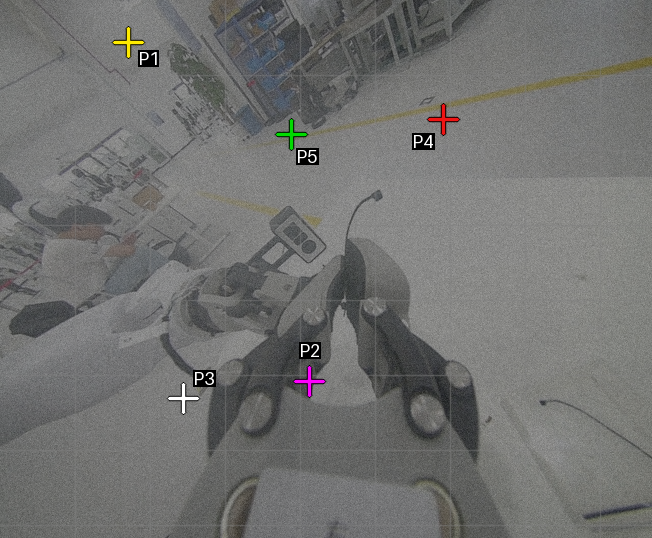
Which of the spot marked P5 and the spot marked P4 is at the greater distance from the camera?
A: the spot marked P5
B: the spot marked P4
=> A
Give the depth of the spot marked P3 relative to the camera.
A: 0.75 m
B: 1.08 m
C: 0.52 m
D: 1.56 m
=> D
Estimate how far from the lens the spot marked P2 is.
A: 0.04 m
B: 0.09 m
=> B
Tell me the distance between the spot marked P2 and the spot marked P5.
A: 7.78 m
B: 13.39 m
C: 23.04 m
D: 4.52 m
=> D
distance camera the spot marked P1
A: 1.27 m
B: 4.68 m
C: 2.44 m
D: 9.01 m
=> B
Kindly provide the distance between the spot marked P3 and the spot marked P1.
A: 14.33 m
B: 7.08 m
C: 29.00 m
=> B
